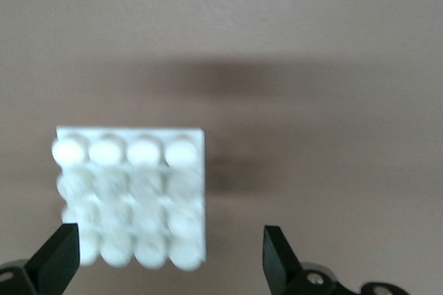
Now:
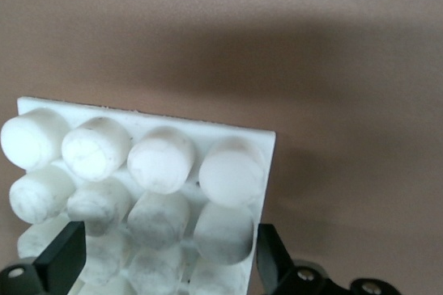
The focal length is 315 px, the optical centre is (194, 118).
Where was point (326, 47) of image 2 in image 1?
[221, 83]
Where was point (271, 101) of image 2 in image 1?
[199, 113]
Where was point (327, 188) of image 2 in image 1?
[237, 157]
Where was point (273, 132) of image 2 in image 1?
[203, 130]
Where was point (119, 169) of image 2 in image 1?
[122, 162]
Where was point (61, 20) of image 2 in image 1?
[81, 84]
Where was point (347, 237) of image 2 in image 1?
[253, 183]
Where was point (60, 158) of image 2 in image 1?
[87, 161]
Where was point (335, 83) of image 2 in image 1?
[229, 100]
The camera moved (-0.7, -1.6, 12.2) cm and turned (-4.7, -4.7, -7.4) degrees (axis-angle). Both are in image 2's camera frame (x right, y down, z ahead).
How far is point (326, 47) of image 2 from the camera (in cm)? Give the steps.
Match in image 1: (221, 83)
Lens distortion: small
With the camera's turn undone = (221, 83) rotated by (4.7, 4.7, 7.4) degrees = (254, 62)
Disparity in x = 254 − 326 = -72 px
Pixels from centre = 254 − 194 = 60 px
Depth = (focal length × move right − pixels from centre × move ahead) ÷ disparity = (315 × (-0.7) − 60 × 12.2) ÷ (-72) = (-220.5 − 732) ÷ (-72) = -952.5 ÷ (-72) = 13.2 cm
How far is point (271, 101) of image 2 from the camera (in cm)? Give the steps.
Match in image 1: (199, 113)
Lens distortion: small
With the camera's turn undone = (199, 113) rotated by (4.7, 4.7, 7.4) degrees = (227, 89)
Disparity in x = 227 − 271 = -44 px
Pixels from centre = 227 − 194 = 33 px
Depth = (focal length × move right − pixels from centre × move ahead) ÷ disparity = (315 × (-0.7) − 33 × 12.2) ÷ (-44) = (-220.5 − 402.6) ÷ (-44) = -623.1 ÷ (-44) = 14.2 cm
